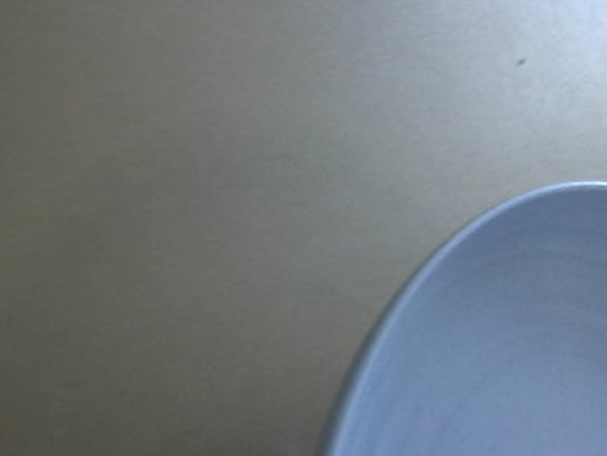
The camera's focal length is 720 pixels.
<question>which is nearer, point (368, 37) or point (512, 100)</question>
<answer>point (368, 37)</answer>
<question>Is point (160, 133) set back farther from the camera than point (336, 221)?</question>
<answer>no</answer>
<question>Checking: how far is point (211, 20) from my camera right now? (Unit: centimetres) Round it. Write numbers in words.</question>
<answer>twenty-four centimetres</answer>
<question>Checking: how far is point (413, 62) from my camera right now? (Unit: centimetres) Round it. Write numbers in words.</question>
<answer>twenty-nine centimetres</answer>
